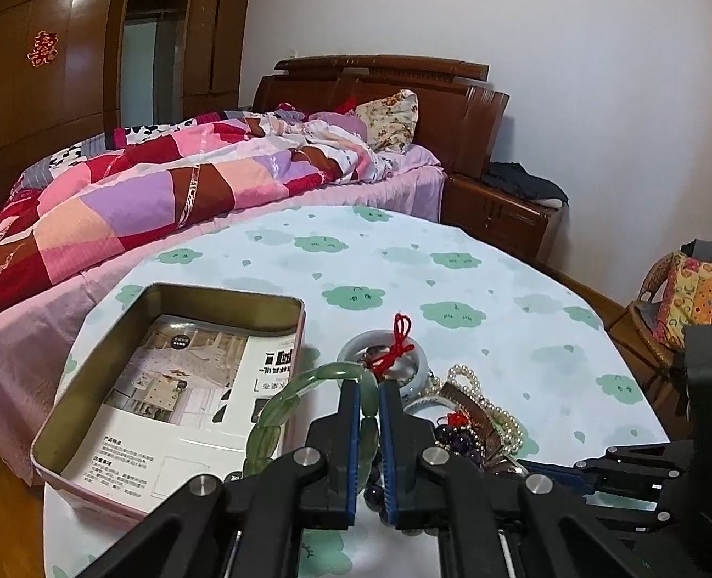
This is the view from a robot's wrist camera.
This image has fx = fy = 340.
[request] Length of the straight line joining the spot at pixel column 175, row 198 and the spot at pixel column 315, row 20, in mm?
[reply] 2313 mm
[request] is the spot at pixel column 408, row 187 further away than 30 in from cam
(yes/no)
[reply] yes
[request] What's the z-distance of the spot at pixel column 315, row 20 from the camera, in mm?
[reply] 2061 mm
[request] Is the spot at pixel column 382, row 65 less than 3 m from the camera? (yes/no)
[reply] yes
